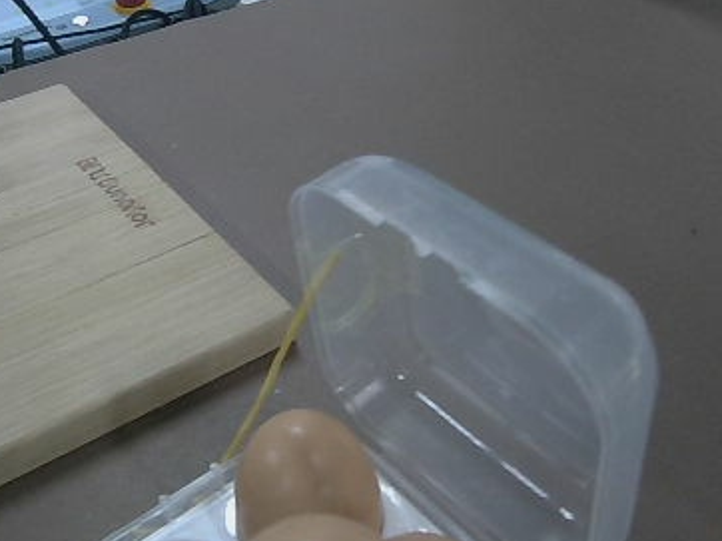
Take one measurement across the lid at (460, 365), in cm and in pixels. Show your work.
True span ≈ 10.4 cm
Edge pixels: (302, 271), (638, 470)
Span in the image = √((638 - 302)² + (470 - 271)²) = 391 px
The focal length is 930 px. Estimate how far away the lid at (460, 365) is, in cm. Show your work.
Depth = focal length · true span / span in the image = 930 · 10.4 / 391 = 24.7 cm
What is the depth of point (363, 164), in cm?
23.1
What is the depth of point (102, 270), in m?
0.392
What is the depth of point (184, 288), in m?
0.380
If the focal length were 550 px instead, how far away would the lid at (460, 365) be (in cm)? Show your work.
Depth = focal length · true span / span in the image = 550 · 10.4 / 391 = 14.6 cm
